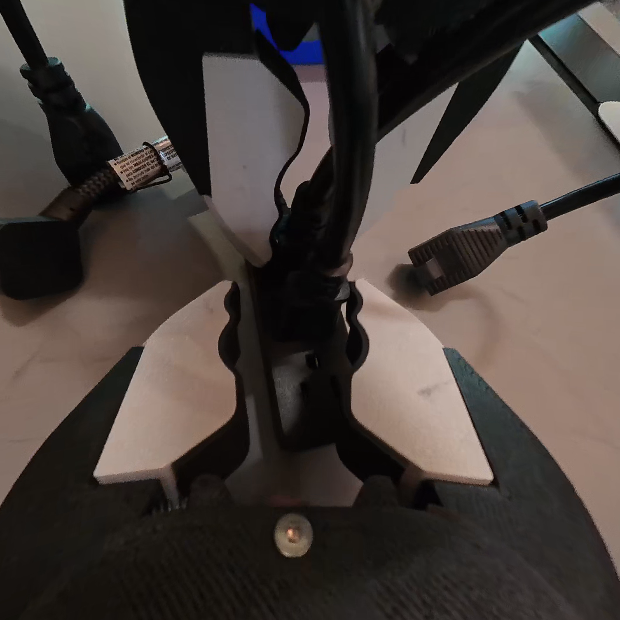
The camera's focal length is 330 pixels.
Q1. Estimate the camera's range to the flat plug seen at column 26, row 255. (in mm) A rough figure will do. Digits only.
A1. 134

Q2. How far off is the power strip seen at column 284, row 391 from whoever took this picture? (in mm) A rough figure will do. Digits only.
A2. 139

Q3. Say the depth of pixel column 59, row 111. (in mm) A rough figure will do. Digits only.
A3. 142

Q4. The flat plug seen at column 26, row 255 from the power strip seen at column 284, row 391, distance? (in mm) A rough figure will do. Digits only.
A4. 124

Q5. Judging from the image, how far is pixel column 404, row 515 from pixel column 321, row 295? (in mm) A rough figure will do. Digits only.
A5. 74

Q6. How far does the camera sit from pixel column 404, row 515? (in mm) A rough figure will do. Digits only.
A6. 54

